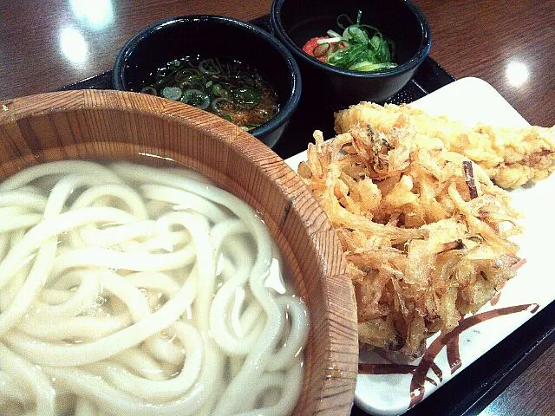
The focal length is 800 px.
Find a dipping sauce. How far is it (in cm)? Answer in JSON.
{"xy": [218, 89], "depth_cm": 51.5}
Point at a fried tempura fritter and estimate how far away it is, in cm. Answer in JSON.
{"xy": [411, 231], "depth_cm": 42.8}
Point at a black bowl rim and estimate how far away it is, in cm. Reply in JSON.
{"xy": [231, 22], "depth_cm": 51.0}
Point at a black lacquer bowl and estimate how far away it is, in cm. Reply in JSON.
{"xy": [213, 45], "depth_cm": 52.1}
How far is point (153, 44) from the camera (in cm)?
49.8
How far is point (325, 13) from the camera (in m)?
0.58
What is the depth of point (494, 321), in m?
0.45
